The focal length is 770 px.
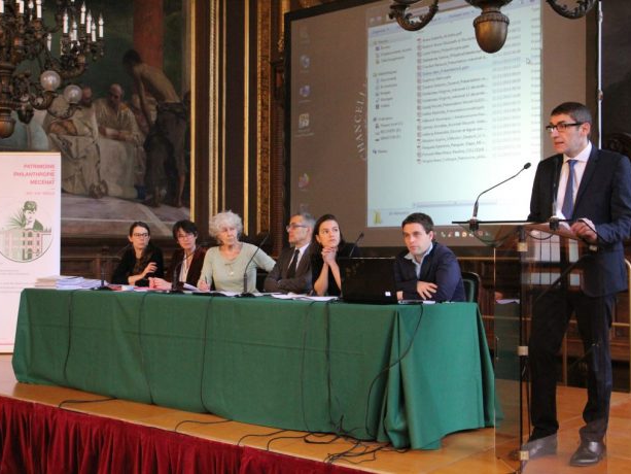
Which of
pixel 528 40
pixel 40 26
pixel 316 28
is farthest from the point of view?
pixel 316 28

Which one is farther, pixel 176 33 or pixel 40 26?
pixel 176 33

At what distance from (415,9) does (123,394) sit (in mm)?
3802

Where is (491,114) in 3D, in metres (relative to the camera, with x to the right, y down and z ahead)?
(1.29, -0.89, 5.64)

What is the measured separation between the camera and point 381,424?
117 inches

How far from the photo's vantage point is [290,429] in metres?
3.24

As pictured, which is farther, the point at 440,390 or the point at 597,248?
the point at 440,390

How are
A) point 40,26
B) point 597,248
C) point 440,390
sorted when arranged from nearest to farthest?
point 597,248
point 440,390
point 40,26

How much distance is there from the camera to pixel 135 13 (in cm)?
748

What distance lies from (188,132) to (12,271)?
261 centimetres

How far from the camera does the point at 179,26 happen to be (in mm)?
7846

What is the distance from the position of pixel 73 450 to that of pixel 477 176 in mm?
3500

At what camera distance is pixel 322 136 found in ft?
22.8

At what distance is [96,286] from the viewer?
447 cm

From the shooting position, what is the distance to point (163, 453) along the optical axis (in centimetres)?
325

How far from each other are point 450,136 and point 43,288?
318 cm

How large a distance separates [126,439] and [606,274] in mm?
2138

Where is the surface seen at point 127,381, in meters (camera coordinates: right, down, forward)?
(-0.97, 0.74, 3.95)

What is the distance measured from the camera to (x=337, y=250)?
4142mm

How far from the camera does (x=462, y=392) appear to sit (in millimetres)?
3256

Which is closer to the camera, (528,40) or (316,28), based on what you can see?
(528,40)

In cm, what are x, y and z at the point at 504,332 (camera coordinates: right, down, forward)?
(66, 33, 268)

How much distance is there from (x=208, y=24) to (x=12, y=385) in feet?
15.8
